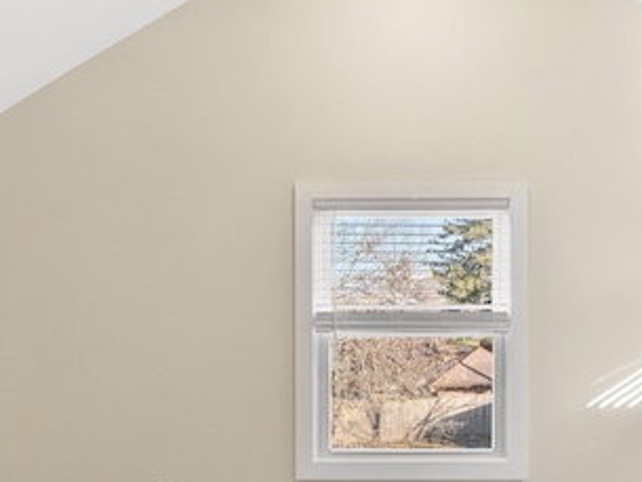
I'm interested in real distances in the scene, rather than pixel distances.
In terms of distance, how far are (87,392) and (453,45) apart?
8.36ft

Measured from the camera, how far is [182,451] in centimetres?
369

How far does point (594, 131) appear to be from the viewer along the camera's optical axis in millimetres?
3556

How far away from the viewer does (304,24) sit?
383 centimetres

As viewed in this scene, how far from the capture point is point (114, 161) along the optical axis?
388cm

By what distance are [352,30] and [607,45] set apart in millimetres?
1287

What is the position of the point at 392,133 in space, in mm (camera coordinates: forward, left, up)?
(3702, -371, 535)

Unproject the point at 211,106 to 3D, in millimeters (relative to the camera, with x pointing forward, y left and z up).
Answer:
(3849, 533, 667)

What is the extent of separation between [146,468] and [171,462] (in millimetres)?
131

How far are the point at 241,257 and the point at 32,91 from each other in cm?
134

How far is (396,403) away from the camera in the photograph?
367 cm

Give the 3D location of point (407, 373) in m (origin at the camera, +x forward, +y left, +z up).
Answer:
(3.67, -0.45, -0.69)

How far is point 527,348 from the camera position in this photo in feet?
11.4

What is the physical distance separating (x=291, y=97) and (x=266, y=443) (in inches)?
68.7

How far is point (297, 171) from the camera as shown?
12.3 feet

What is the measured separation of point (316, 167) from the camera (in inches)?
147

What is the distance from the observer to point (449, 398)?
3.63m

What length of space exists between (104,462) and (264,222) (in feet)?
4.78
